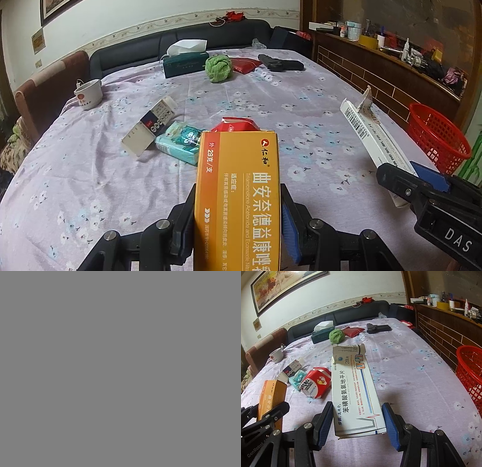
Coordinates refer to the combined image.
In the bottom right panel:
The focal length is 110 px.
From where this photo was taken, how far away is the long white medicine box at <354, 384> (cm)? 12.6 cm or so.
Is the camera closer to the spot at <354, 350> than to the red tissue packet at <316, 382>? yes
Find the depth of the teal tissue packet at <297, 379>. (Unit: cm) 28.7 cm from the camera.
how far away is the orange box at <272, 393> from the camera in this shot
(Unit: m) 0.121 m, roughly.
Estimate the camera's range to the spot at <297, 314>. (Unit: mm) It's 1637 mm away.
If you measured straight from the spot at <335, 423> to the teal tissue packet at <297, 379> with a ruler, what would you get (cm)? That's roughly 25.0 cm.
